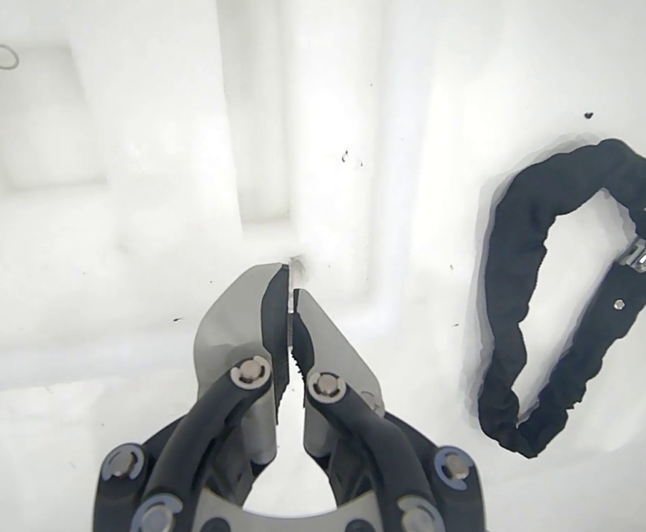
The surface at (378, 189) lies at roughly 14.5 cm from the camera.
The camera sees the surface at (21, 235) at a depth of 11.5 cm.
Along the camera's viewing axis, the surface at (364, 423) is 7.7 cm out.
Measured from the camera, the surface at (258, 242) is 14.2 cm away.
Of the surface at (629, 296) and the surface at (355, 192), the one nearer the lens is the surface at (355, 192).
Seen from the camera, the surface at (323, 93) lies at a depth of 12.5 cm.
